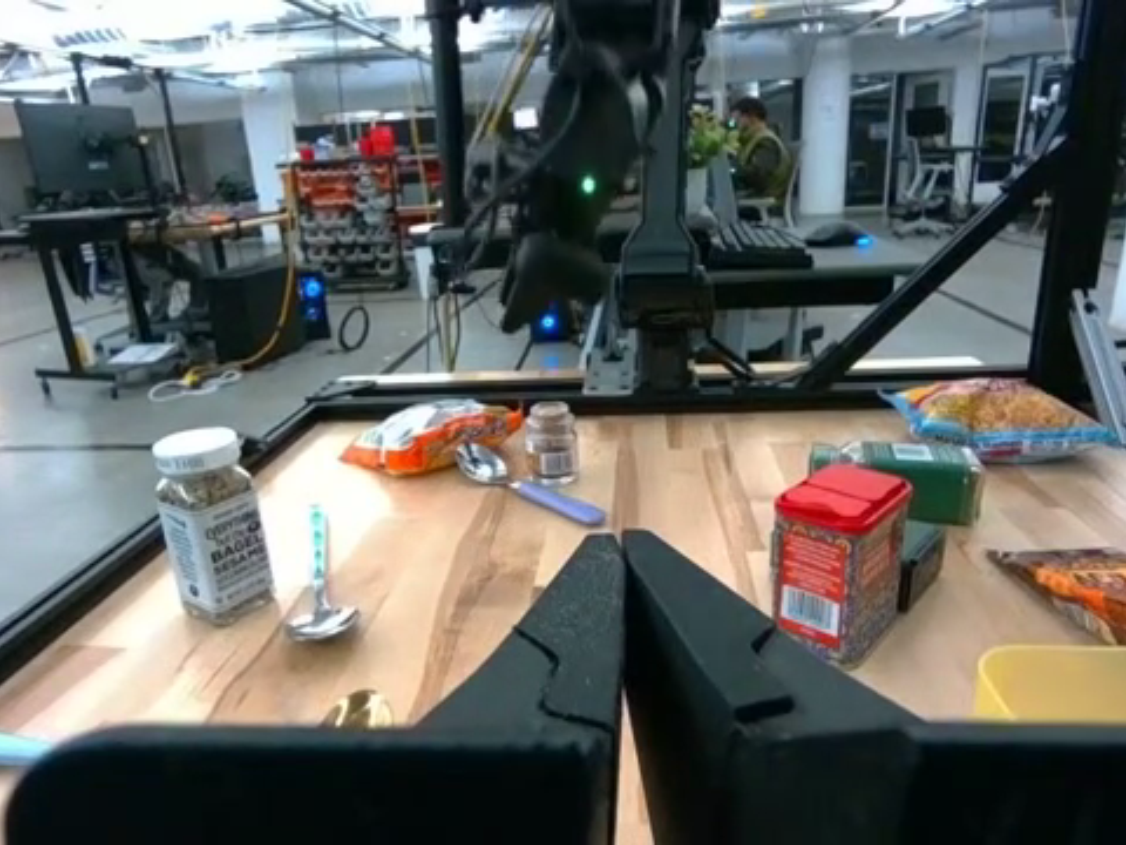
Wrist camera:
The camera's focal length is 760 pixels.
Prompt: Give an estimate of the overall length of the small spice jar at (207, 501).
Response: It's 115 mm long.

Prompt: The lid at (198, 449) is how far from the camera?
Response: About 423 mm.

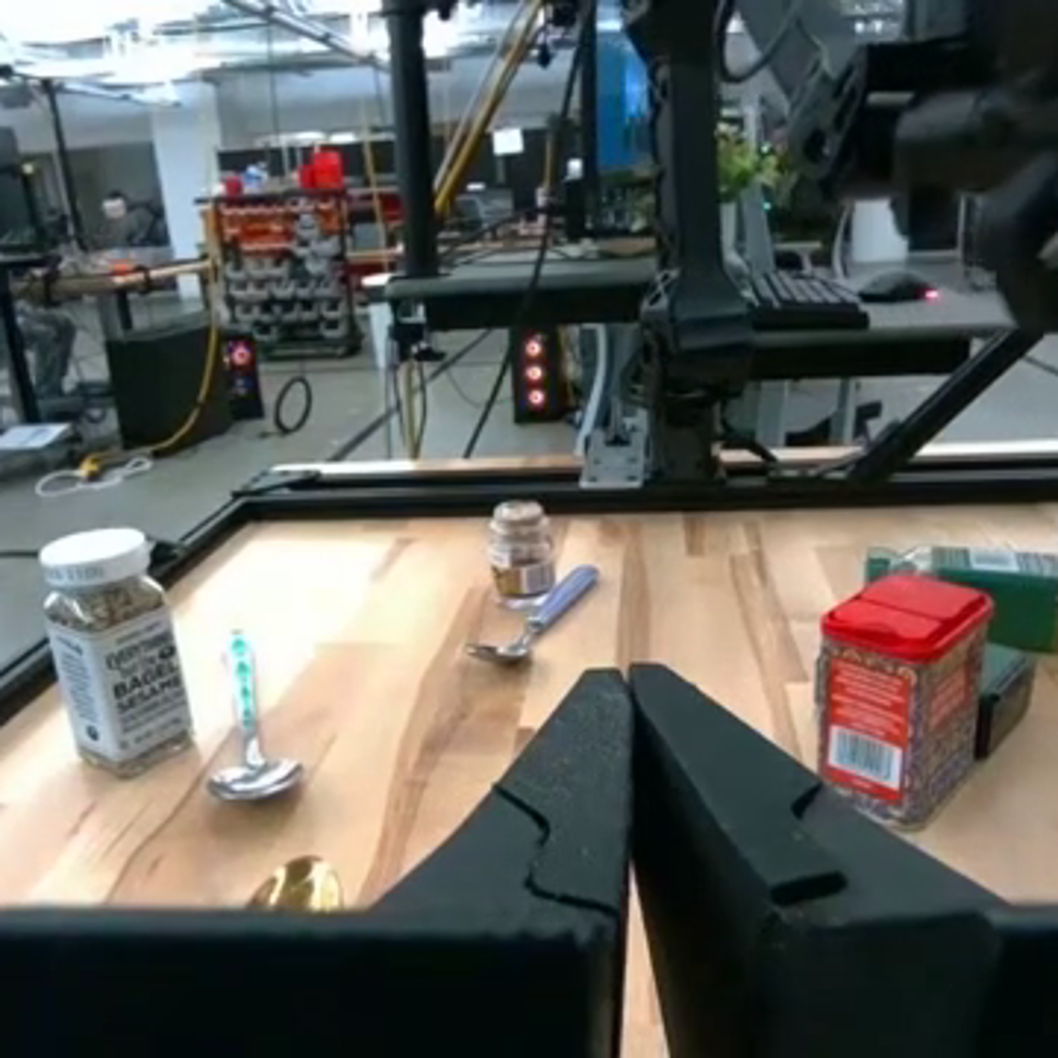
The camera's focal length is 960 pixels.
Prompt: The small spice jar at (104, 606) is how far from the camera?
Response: About 425 mm.

